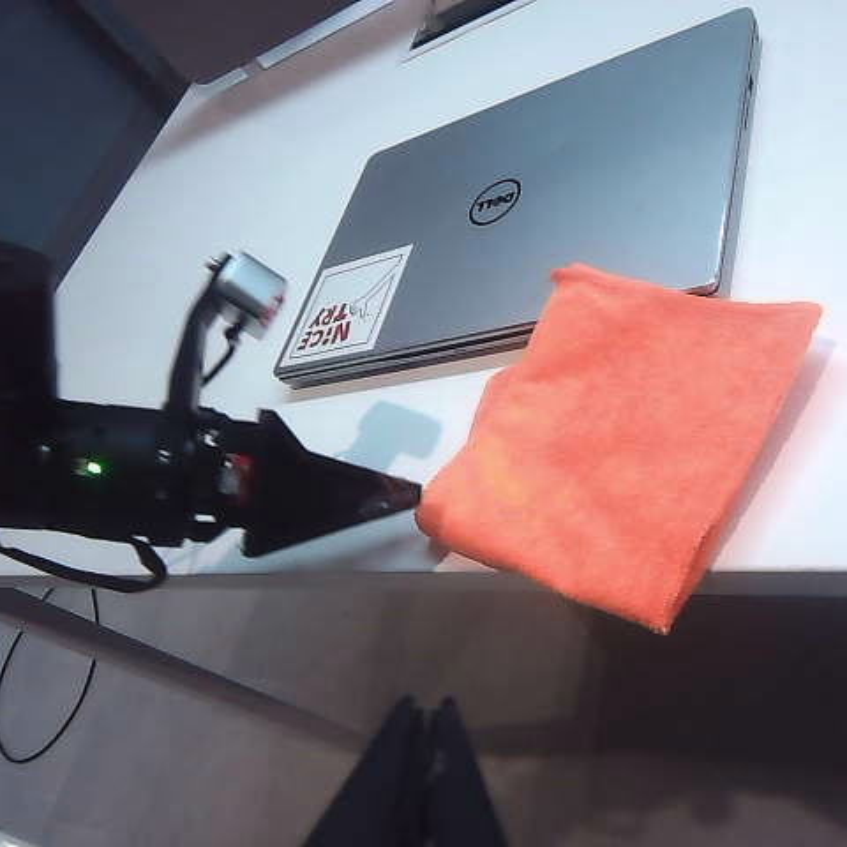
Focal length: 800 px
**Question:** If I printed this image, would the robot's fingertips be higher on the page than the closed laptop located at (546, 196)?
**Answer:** no

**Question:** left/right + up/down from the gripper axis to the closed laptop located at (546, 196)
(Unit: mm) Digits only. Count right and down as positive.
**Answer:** +26, +61

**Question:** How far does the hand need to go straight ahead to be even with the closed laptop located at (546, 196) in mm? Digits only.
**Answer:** 440

